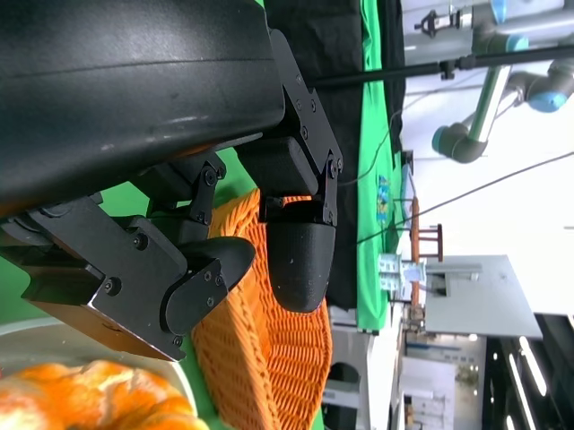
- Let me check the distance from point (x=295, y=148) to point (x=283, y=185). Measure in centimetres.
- 1.7 centimetres
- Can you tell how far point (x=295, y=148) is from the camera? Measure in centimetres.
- 11.1 centimetres
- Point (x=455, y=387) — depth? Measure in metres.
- 4.504 metres
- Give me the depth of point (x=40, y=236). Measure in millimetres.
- 66 millimetres
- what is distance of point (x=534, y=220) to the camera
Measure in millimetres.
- 1850 millimetres
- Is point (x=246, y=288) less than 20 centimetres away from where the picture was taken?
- Nope
